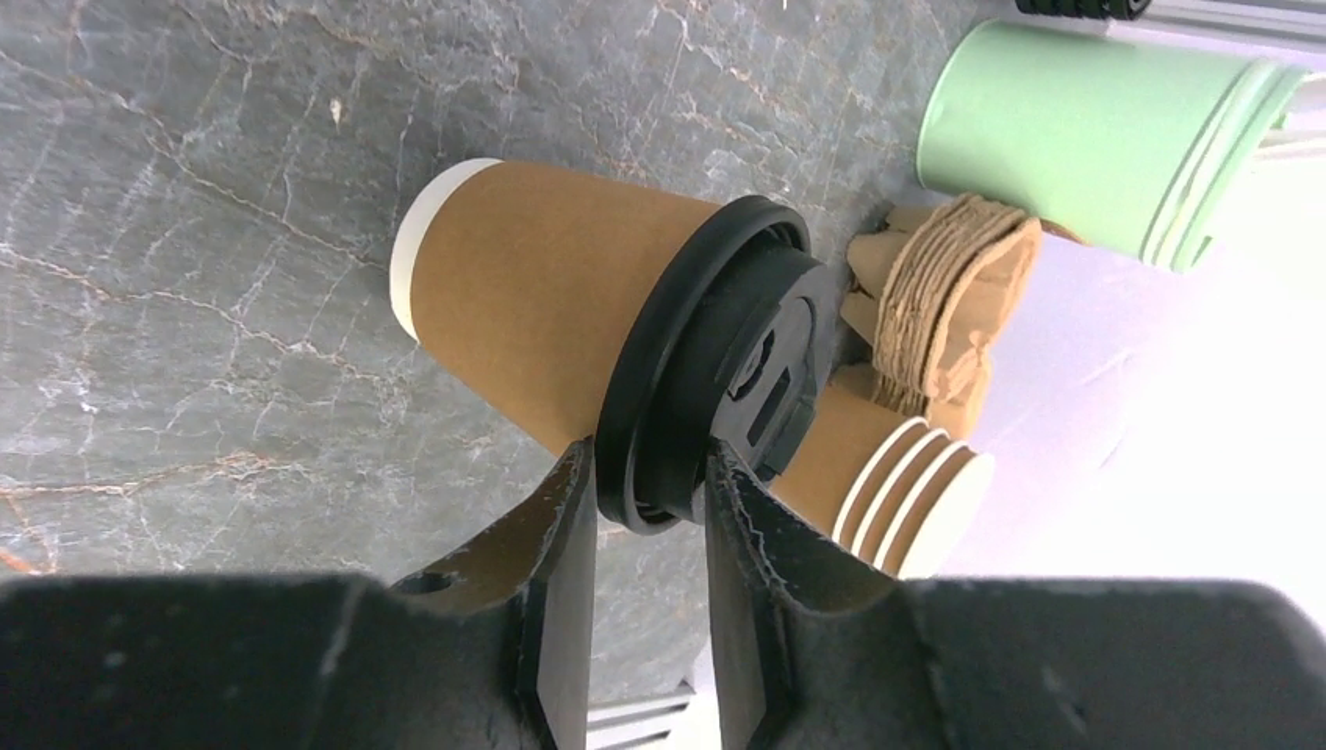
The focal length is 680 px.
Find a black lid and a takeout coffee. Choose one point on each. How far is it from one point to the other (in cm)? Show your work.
Black lid: at (720, 367), depth ≈ 13.2 cm
Takeout coffee: at (532, 305), depth ≈ 15.1 cm
Gap across the image ≈ 4.3 cm
Depth gap = 15.1 - 13.2 = 1.9 cm
Straight-line distance = sqrt(gap across the image^2 + depth gap^2) = sqrt(4.3^2 + 1.9^2) = 4.7 cm
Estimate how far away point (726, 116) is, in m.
0.281
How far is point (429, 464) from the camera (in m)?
0.256
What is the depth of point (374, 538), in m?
0.254
